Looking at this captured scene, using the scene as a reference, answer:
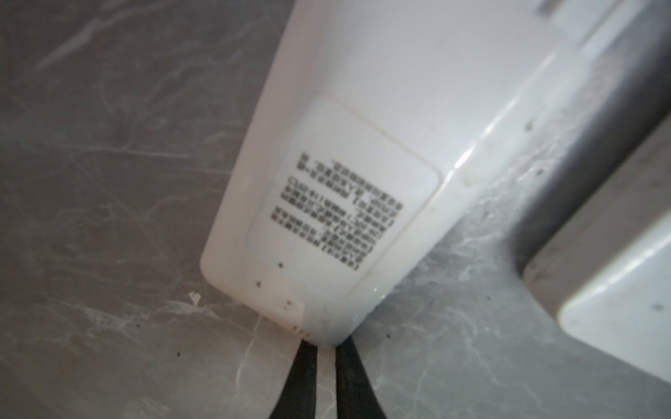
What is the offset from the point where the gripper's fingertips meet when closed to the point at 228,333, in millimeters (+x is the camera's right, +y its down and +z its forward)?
(-45, 5, 15)

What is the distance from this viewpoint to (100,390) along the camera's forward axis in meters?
0.16

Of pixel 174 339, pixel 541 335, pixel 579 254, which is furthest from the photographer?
pixel 174 339

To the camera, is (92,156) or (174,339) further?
(174,339)

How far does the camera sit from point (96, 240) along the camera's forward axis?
0.333 feet

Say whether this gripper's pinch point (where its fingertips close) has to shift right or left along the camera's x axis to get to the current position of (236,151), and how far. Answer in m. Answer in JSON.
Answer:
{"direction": "left", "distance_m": 0.028}

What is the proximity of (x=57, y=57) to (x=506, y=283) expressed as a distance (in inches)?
6.12

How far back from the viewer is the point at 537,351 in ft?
0.27

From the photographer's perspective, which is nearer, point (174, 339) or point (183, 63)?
point (183, 63)

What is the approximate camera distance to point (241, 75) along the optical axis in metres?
0.07

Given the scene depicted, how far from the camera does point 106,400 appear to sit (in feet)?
0.53

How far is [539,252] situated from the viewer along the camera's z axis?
65mm

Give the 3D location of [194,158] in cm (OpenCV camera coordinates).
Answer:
(-4.4, -1.5, 7.7)

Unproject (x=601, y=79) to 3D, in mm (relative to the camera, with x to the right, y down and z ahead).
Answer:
(60, -26, 51)

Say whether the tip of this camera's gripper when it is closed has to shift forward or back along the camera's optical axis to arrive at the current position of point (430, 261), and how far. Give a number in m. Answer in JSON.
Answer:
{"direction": "back", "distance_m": 0.018}

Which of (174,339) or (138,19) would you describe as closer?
(138,19)

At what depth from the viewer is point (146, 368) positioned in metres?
0.14

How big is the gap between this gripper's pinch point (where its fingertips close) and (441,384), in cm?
5.1

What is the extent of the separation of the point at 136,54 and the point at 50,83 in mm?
37

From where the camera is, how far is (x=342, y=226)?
0.186 feet

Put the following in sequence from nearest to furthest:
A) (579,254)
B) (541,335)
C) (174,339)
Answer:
1. (579,254)
2. (541,335)
3. (174,339)

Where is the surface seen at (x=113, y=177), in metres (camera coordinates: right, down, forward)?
(-0.079, -0.010, 0.087)

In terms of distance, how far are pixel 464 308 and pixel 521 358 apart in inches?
1.13

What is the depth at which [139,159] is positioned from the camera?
82 millimetres

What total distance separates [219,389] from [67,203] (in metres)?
0.11

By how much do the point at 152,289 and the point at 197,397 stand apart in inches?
2.98
